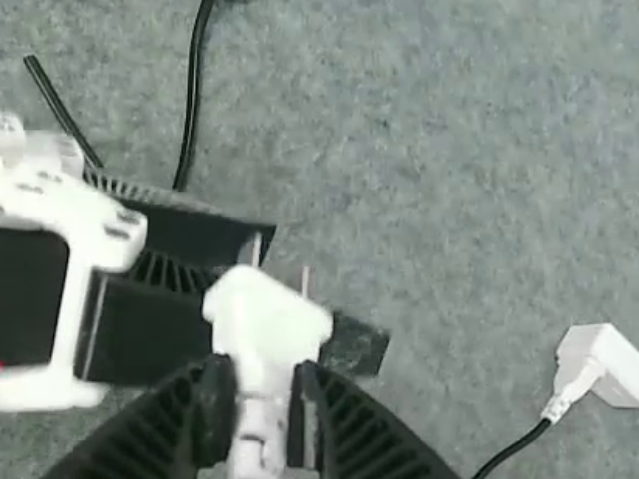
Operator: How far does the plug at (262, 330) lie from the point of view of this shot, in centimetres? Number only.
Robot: 14.2
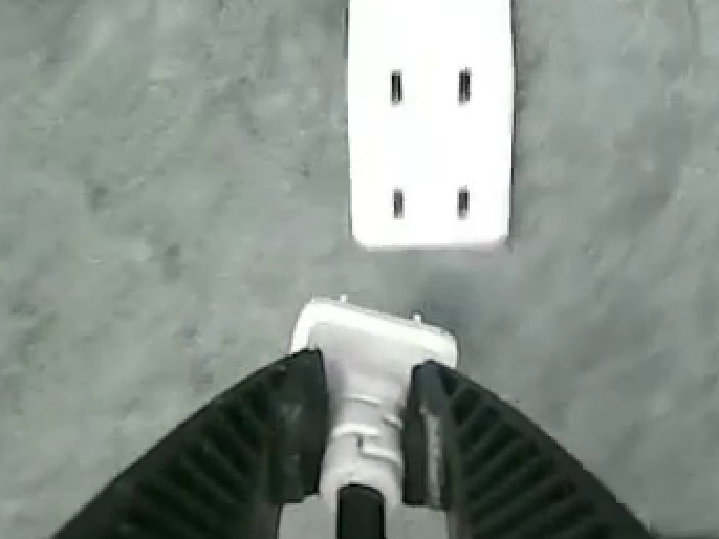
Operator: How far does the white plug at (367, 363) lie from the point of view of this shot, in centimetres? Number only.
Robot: 14.2
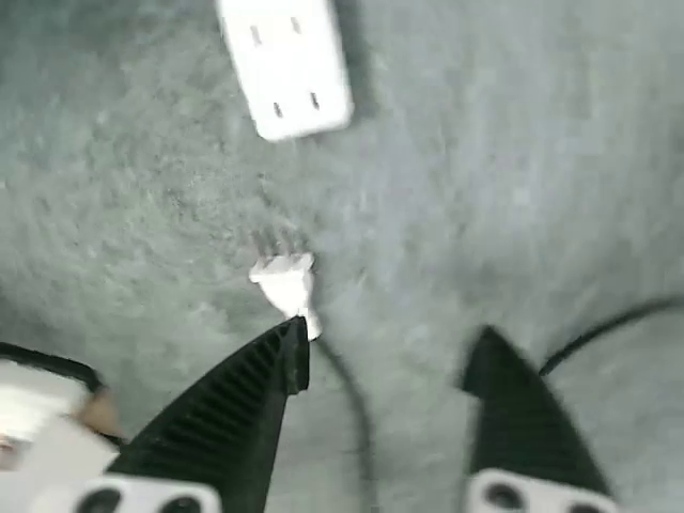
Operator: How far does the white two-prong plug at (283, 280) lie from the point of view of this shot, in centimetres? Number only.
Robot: 19.4
